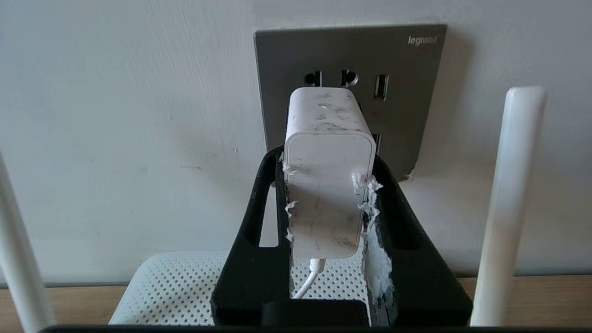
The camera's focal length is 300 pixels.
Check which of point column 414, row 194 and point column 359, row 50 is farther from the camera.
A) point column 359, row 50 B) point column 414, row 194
B)

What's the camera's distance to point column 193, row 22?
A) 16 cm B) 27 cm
A)

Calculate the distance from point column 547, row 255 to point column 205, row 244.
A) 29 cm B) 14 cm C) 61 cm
A)

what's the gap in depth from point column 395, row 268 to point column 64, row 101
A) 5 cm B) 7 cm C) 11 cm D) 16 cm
C)

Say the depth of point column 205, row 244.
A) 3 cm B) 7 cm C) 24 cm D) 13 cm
C)

